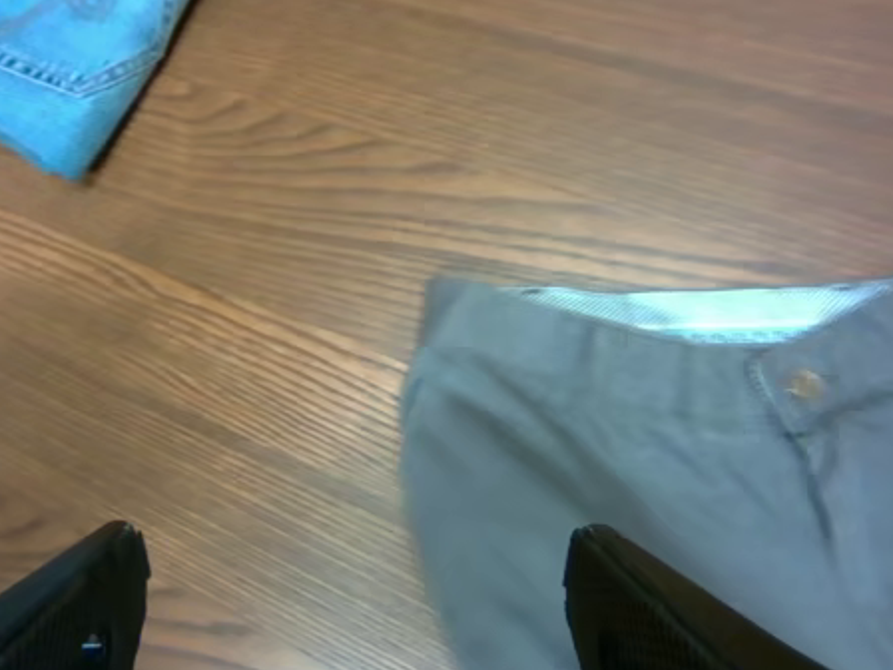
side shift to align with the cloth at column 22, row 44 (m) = left 0.208
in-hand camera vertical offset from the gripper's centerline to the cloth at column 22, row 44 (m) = up 0.062
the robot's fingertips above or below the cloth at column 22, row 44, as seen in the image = below
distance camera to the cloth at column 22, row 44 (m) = 0.397
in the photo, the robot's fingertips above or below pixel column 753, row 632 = above
